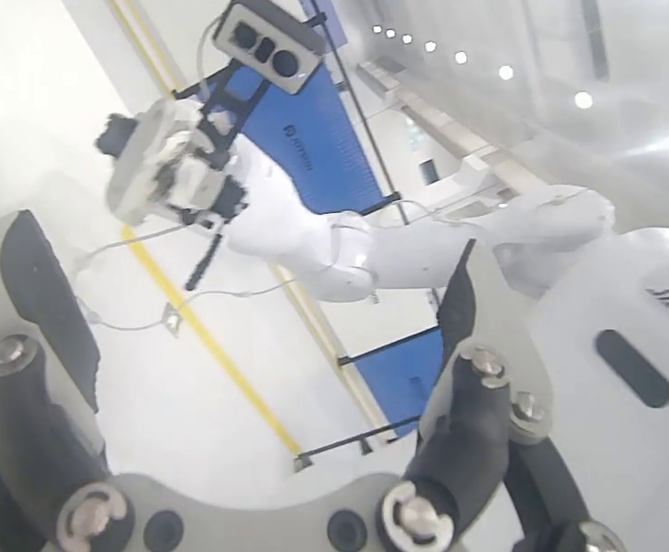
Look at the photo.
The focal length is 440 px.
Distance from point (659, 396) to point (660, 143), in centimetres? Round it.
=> ~601 cm.
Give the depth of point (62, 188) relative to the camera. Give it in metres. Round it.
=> ~0.42 m.
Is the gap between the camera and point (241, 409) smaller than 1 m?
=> Nope.
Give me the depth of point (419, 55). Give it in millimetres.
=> ~8266 mm.
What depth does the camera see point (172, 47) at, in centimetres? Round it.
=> ~263 cm.
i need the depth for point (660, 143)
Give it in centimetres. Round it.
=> ~509 cm.
